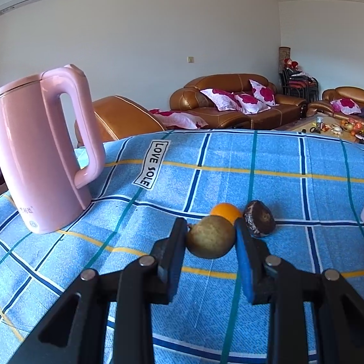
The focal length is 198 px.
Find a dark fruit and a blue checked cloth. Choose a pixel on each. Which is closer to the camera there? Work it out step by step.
Dark fruit: pixel (259, 217), depth: about 20.1 cm
Blue checked cloth: pixel (280, 179), depth: about 26.9 cm
Compare the depths: 20.1 < 26.9
Closer to the camera: dark fruit
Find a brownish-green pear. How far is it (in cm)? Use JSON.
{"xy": [211, 237], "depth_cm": 9.9}
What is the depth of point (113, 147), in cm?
35.1
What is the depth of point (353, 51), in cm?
251.2
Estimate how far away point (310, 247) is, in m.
0.18
